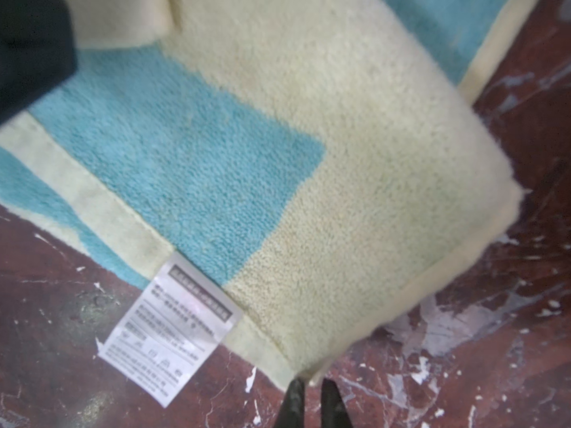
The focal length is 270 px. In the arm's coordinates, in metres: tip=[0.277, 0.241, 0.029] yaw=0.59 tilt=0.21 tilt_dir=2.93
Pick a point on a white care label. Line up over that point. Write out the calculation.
White care label: at (182, 315)
Where the gripper would land: (313, 350)
Error right in the image ≈ -0.043 m
Error up in the image ≈ 0.026 m
Image right, in the arm's axes = (cos(yaw), sin(yaw)) = (cos(0.59), sin(0.59)) = (0.831, 0.556)
Image up, in the arm's axes = (-sin(yaw), cos(yaw)) = (-0.556, 0.831)
Move = error right · image right + error up · image up = -0.043 · (0.831, 0.556) + 0.026 · (-0.556, 0.831) = (-0.050, -0.002) m
Goal = tip + move = (0.277, 0.241) + (-0.050, -0.002) = (0.227, 0.239) m
Distance to move = √((-0.050)² + (-0.002)²) = 0.050 m
Already lined up (within 0.02 m)? 0.050 ≥ 0.02, so no
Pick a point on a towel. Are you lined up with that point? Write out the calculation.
Towel: at (280, 144)
Where the gripper would land: (313, 350)
Error right in the image ≈ -0.008 m
Error up in the image ≈ 0.078 m
Image right, in the arm's axes = (cos(yaw), sin(yaw)) = (cos(0.59), sin(0.59)) = (0.831, 0.556)
Image up, in the arm's axes = (-sin(yaw), cos(yaw)) = (-0.556, 0.831)
Move = error right · image right + error up · image up = -0.008 · (0.831, 0.556) + 0.078 · (-0.556, 0.831) = (-0.050, 0.060) m
Goal = tip + move = (0.277, 0.241) + (-0.050, 0.060) = (0.227, 0.301) m
Distance to move = √((-0.050)² + 0.060²) = 0.078 m
Lined up (within 0.02 m)? 0.078 ≥ 0.02, so no
